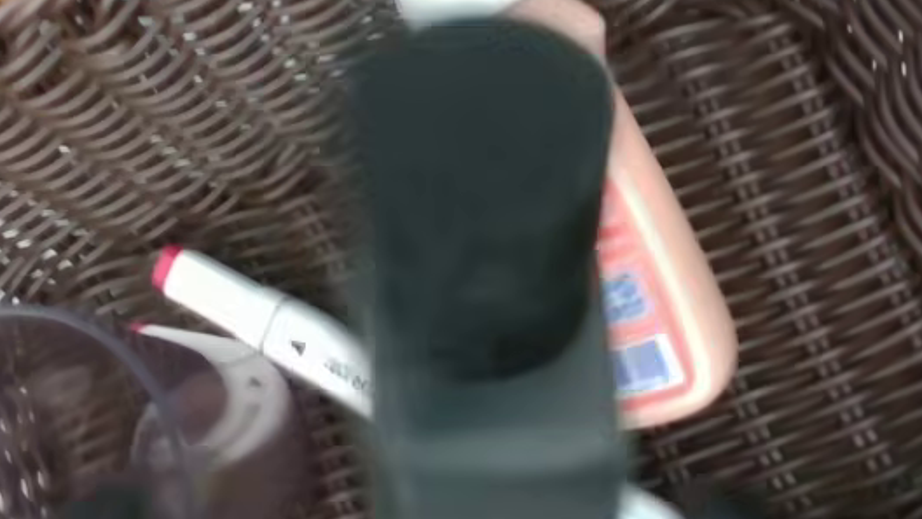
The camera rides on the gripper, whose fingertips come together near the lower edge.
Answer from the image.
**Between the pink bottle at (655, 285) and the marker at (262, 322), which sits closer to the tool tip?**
pink bottle

